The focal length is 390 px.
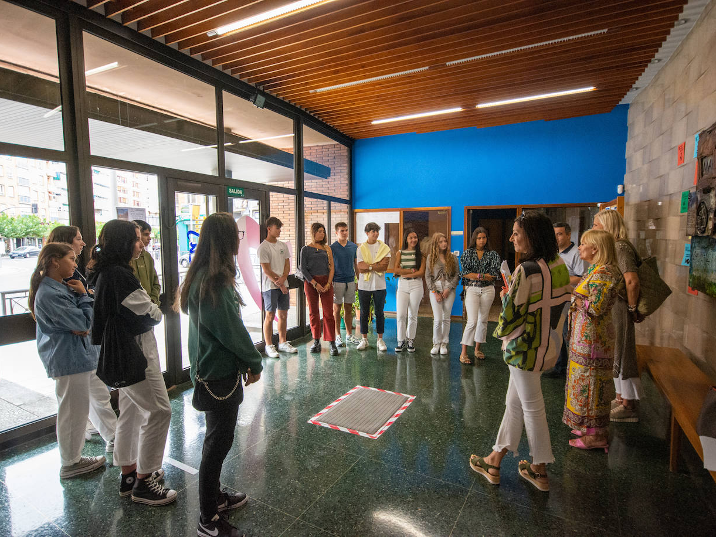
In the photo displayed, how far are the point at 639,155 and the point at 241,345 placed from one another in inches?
233

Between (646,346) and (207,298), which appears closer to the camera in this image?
(207,298)

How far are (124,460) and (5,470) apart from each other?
1.03 m

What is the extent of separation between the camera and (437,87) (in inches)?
203

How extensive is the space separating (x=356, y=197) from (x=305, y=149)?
1394 mm

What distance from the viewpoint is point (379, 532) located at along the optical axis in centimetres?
207

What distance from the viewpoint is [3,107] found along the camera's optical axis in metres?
2.88

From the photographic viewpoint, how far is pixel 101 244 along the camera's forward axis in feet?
6.93

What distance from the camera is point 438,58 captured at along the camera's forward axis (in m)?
4.31

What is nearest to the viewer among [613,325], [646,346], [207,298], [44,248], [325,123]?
[207,298]

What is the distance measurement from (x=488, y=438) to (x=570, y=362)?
2.76 feet

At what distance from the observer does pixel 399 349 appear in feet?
17.4

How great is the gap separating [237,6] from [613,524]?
4.38 m

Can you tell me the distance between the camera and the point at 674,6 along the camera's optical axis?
3.41 m

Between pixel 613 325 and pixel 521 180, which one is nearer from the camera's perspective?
pixel 613 325

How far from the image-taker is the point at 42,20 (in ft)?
9.78

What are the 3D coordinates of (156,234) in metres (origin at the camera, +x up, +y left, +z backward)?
(0.34, 2.05, -3.93)

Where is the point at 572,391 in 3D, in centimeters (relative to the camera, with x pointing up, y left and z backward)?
(-88, -153, -287)

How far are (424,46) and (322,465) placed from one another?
3.97 m

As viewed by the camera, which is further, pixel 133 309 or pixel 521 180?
pixel 521 180

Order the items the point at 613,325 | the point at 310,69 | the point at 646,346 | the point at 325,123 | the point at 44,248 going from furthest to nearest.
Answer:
the point at 325,123 → the point at 310,69 → the point at 646,346 → the point at 613,325 → the point at 44,248

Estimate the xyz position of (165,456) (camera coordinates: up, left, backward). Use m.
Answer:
(-1.34, 1.38, -2.76)

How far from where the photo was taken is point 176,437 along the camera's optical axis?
3.03 m
